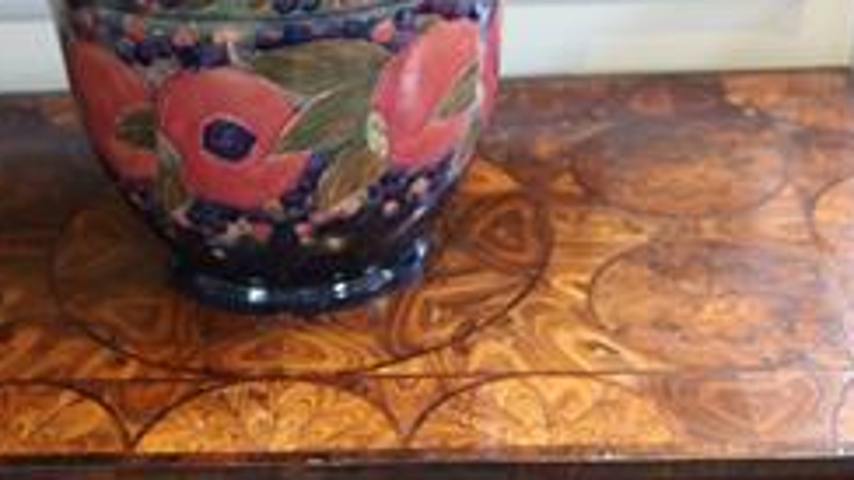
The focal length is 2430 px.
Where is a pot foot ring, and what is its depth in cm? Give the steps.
Pixel: (306, 292)
Edges: (180, 285), (421, 275)
Span in the image = sqrt((421 - 180)^2 + (285 - 275)^2) = 241 px
Physical span ≈ 16.7 cm
Distance = focal length * physical span / span in the image = 2430 * 16.7 / 241 = 168.4 cm
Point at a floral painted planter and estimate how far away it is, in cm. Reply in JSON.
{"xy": [278, 15], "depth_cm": 150.1}
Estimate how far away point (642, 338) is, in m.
1.624
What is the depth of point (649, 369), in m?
1.594
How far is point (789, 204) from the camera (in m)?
1.757
